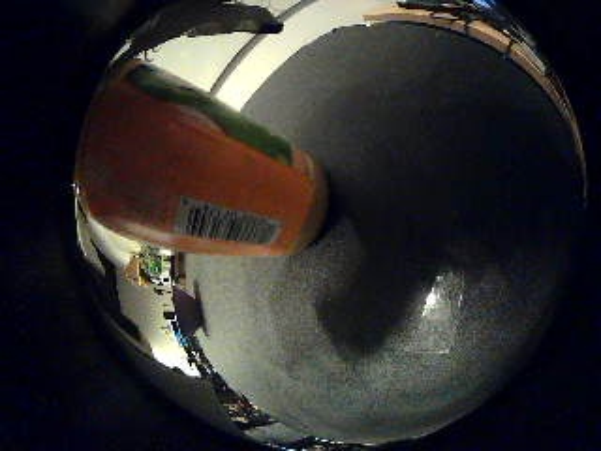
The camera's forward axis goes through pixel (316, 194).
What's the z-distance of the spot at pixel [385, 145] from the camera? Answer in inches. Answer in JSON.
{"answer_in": 3.1}
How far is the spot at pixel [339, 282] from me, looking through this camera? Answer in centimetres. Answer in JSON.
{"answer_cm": 7.1}
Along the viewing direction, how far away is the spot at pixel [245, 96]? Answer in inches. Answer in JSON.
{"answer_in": 17.2}
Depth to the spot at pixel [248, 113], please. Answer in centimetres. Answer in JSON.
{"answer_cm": 31.5}
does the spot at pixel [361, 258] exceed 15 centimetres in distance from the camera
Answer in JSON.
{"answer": false}
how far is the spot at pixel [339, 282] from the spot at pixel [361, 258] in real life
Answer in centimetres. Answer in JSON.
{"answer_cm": 1.9}
